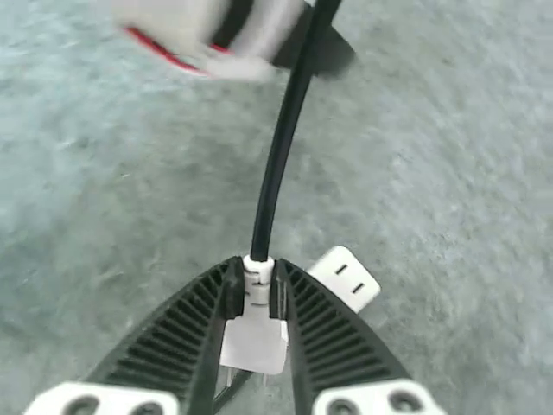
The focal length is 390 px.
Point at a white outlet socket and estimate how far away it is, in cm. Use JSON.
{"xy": [345, 277], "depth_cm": 19.1}
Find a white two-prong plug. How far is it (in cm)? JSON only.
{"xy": [252, 332], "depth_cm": 14.1}
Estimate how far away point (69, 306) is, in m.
0.194
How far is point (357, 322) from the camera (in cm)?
9.9
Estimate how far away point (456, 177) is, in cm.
23.6
